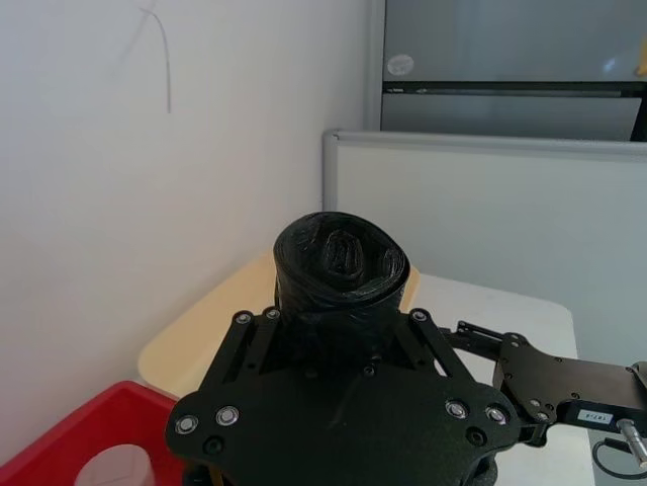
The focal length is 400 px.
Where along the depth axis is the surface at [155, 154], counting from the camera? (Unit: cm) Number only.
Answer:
45.2
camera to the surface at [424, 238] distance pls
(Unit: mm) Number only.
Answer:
854
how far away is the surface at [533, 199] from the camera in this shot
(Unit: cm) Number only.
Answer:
74.8
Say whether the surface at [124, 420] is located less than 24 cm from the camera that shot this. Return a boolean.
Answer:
False
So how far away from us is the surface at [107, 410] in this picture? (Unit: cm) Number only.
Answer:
40.7
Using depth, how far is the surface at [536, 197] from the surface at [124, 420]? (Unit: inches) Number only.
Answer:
29.4
